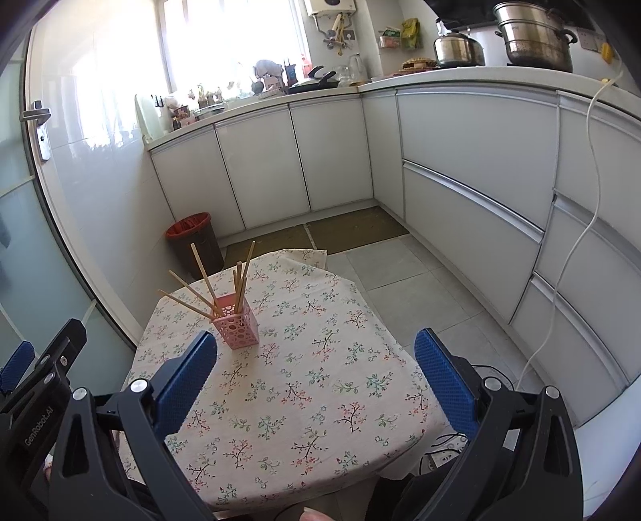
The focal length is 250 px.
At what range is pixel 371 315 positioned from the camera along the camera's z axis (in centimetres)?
54.5

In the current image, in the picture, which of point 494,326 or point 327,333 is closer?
point 327,333

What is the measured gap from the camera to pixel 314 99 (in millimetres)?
1084

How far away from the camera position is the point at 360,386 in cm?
38.7

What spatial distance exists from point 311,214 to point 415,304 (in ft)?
2.842

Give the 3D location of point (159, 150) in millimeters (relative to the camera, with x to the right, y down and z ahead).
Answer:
(-848, -619, 1033)

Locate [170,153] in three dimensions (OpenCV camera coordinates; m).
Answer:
(-0.788, -0.600, 1.061)

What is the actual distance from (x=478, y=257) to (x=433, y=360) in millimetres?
755

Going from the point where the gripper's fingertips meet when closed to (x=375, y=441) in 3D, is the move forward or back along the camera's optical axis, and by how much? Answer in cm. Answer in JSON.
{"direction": "forward", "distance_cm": 17.1}

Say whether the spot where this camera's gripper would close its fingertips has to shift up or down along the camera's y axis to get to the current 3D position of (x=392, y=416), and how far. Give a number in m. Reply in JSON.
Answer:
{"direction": "down", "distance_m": 0.207}

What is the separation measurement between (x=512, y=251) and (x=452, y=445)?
1.719ft

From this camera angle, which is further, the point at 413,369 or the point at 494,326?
the point at 494,326

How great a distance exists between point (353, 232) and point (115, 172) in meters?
1.224

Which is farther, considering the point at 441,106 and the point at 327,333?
the point at 441,106

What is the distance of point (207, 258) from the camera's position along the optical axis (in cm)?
118.4

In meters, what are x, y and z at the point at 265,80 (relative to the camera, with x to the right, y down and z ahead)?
(-0.360, -1.313, 1.371)

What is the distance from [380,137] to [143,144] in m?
1.251

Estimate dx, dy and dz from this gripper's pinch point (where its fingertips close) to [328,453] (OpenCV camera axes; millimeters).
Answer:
(18, 253, 168)

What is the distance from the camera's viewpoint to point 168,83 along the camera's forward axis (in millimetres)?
1241

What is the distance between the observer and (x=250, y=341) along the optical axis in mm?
502

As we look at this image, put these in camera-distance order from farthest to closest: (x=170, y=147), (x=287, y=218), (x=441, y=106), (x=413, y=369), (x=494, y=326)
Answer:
(x=287, y=218) → (x=170, y=147) → (x=494, y=326) → (x=441, y=106) → (x=413, y=369)

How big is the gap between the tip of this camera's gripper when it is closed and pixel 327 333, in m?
0.388

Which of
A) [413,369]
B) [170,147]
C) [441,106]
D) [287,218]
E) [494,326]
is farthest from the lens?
[287,218]

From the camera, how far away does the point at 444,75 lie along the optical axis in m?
0.481

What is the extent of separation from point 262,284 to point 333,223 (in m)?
0.884

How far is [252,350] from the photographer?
494mm

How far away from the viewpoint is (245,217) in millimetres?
1381
